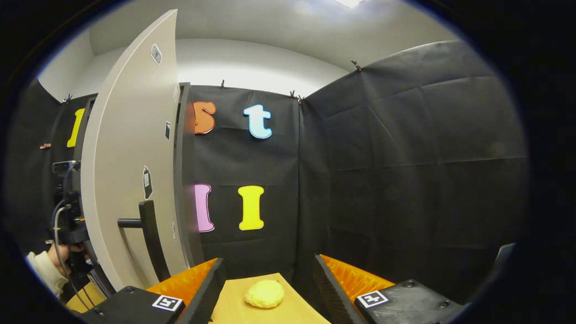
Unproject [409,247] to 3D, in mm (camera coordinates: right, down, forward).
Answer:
(425, 303, 429)

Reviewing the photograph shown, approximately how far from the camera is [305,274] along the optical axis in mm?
897

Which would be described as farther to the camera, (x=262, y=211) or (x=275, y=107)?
(x=275, y=107)

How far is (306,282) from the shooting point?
865 millimetres

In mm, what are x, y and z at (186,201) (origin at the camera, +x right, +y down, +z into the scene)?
(-252, 110, 378)

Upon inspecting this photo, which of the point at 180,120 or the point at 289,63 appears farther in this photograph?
the point at 289,63

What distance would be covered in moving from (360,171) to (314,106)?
546mm

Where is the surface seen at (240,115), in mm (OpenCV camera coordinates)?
(-272, -311, 977)

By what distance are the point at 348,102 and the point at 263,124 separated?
512 mm

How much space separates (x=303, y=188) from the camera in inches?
40.77

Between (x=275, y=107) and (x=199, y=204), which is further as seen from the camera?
(x=275, y=107)

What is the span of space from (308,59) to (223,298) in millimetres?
2202

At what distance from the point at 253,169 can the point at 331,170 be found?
41.9 centimetres

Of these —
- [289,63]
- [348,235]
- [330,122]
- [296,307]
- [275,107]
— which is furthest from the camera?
[289,63]

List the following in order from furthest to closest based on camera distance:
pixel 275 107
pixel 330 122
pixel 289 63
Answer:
pixel 289 63 > pixel 275 107 > pixel 330 122

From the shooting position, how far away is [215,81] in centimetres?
101.6

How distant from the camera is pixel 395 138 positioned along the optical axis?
1.809ft

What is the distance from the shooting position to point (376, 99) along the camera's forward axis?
24.39 inches

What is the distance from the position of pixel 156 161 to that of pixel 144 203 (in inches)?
6.55

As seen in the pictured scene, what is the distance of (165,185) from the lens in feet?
0.85

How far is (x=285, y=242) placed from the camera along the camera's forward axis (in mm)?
980

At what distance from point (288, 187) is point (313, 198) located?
0.17 meters

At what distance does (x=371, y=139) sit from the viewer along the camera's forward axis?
653mm
